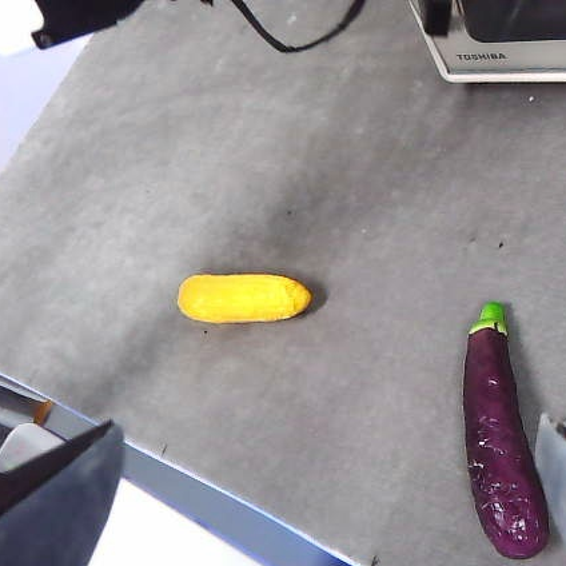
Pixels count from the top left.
the corn cob z distance from camera	50 cm
camera proximity the eggplant vs the counter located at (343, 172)	The eggplant
grip width for the eggplant	4 cm
the eggplant length estimate	15 cm
the corn cob measured width	4 cm
